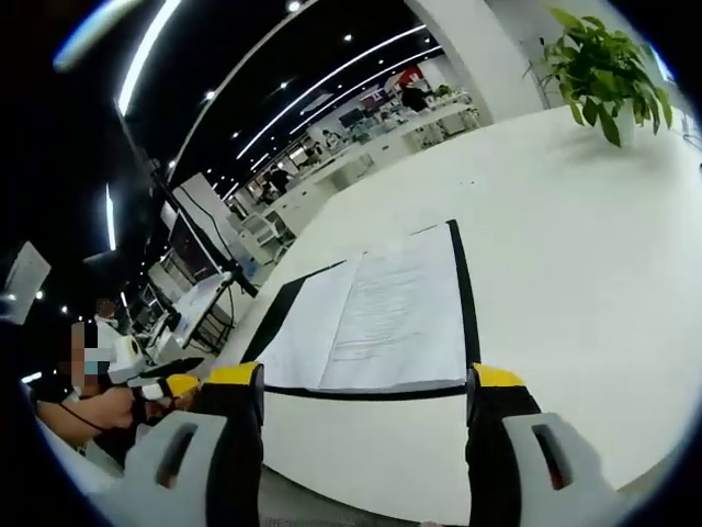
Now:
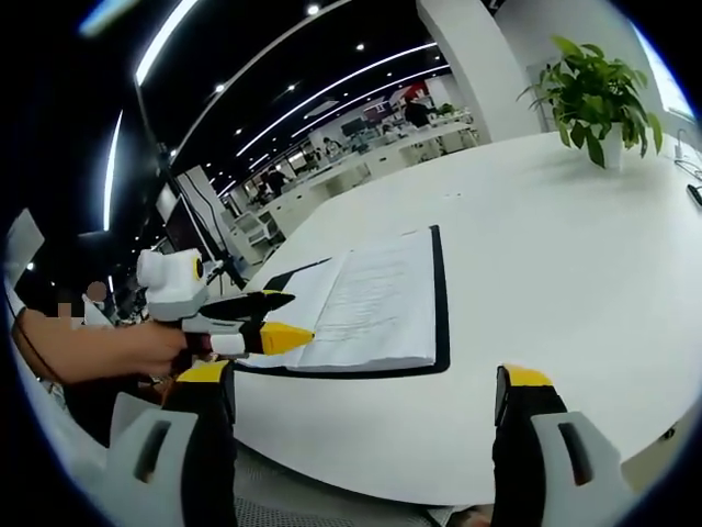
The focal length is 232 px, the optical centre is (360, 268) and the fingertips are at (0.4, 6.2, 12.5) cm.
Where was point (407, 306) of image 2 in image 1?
[432, 316]
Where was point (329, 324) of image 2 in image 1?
[349, 340]
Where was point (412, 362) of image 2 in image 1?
[442, 384]
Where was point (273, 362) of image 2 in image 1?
[293, 383]
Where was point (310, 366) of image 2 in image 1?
[332, 388]
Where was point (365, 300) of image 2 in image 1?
[386, 311]
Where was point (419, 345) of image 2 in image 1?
[449, 365]
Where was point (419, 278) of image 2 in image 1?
[442, 282]
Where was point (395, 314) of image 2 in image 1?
[420, 327]
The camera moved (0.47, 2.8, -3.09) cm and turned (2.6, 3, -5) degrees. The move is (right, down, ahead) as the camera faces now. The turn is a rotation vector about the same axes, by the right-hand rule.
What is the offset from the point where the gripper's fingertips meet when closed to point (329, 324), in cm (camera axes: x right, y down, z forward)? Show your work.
Match in image 1: (349, 340)
Lens distortion: small
Corrected for the turn = (349, 340) rotated by (-2.6, -3, 5) degrees = (330, 350)
Shift in y = 350 - 324 = 26 px
Pixels from centre = 350 - 268 = 82 px
Depth = (focal length * move down - pixels from centre * move ahead) / shift = (232 * 2.8 - 82 * (-3.09)) / 26 = (649.6 - (-253.38)) / 26 = 902.98 / 26 = 34.7 cm
Right of the camera ≈ -4.7 cm
Down from the camera ≈ 8.7 cm
From the fingertips = (right, down, depth) - fingertips = (-4.7, 8.7, 34.7) - (0.4, 6.2, 12.5) = (-5.1, 2.5, 22.2) cm
Between the fingers? no
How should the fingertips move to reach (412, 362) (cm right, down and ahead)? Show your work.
Match in image 1: (442, 384)
Lens distortion: too large to triangulate
Depth ≈ 22.6 cm
Right of the camera ≈ 5.6 cm
Down from the camera ≈ 10.0 cm
From the fingertips = (right, down, depth) - fingertips = (5.6, 10.0, 22.6) - (0.4, 6.2, 12.5) = (5.2, 3.8, 10.1) cm
Between the fingers? no
